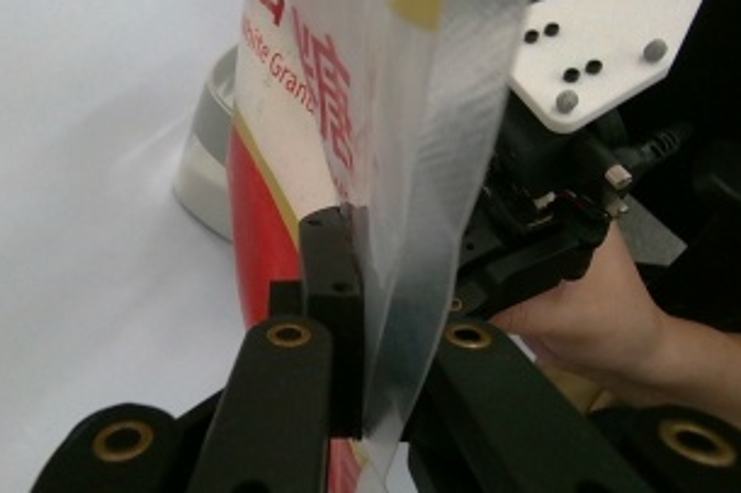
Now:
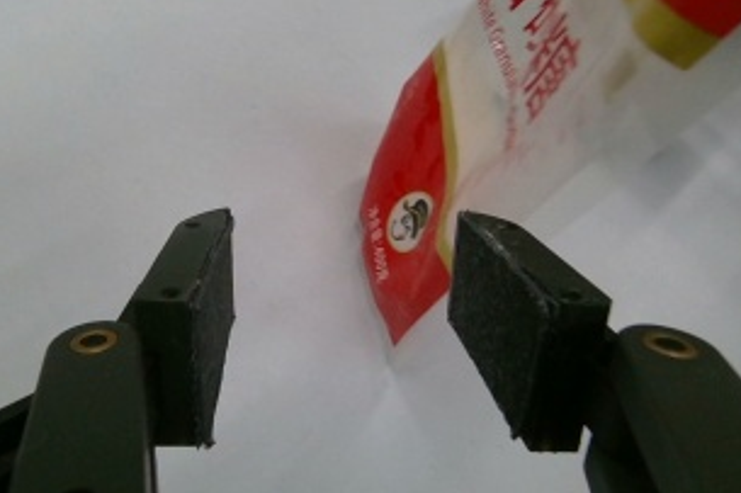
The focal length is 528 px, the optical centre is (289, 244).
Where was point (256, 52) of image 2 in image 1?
out of view
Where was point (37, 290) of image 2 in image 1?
out of view
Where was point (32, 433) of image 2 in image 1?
on the gripper
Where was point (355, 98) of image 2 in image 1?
out of view
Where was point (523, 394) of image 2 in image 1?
on the gripper
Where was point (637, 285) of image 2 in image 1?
hidden
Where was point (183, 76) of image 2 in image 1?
out of view
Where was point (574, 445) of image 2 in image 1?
on the gripper
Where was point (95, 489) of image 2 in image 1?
on the gripper
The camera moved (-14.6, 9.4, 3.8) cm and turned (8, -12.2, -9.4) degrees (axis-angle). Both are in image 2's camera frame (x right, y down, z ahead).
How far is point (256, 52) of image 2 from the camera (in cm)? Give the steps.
In image 1: out of view, so can't triangulate
Depth by eye ≈ 26.8 cm
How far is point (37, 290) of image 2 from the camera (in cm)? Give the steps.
In image 1: out of view, so can't triangulate
Depth by eye ≈ 17.8 cm
